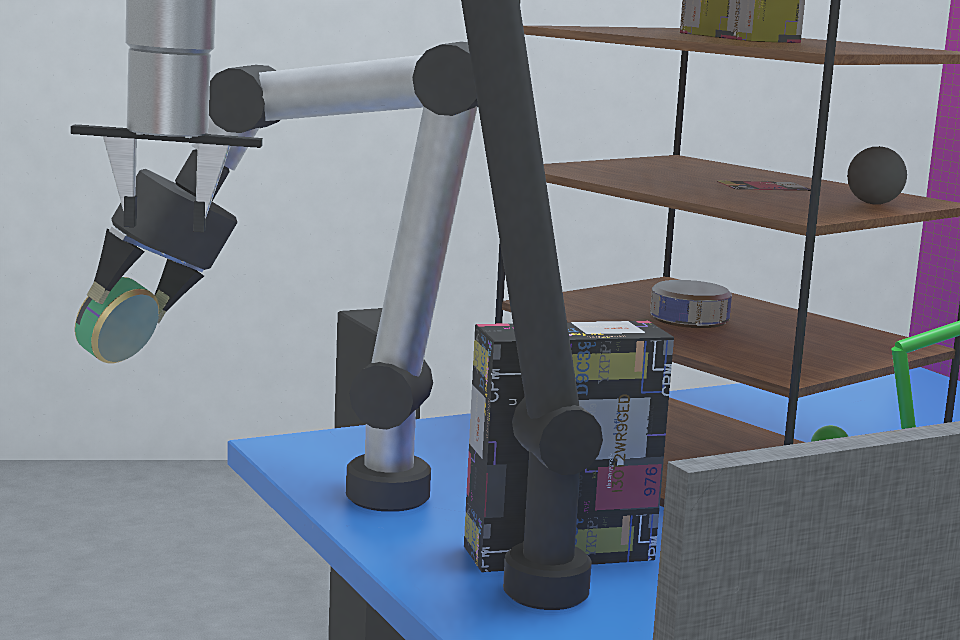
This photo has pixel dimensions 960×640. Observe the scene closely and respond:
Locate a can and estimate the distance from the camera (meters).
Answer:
(117,322), 1.434 meters

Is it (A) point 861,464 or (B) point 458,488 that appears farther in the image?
(B) point 458,488

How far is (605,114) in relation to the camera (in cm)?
414.1

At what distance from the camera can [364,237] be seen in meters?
4.126

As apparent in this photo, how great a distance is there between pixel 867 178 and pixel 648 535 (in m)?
0.408

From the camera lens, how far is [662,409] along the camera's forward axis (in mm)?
1276

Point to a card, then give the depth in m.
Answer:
[764, 185], 1.508 m

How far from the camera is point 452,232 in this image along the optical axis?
13.646 ft

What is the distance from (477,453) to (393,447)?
149 millimetres

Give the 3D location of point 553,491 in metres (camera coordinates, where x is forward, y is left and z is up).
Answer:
(1.187, -0.060, -0.141)

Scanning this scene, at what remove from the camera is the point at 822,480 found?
86.3cm

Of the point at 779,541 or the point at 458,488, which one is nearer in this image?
the point at 779,541

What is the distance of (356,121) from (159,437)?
1076 mm

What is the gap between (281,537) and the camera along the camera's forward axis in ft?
12.080

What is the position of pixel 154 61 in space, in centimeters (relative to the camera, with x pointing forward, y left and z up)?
(99.1, 22.3, 17.7)

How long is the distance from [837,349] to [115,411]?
3.038 metres

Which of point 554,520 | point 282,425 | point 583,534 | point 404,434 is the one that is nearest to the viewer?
point 554,520

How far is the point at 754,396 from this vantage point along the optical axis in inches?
72.71

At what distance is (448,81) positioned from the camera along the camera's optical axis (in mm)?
1290
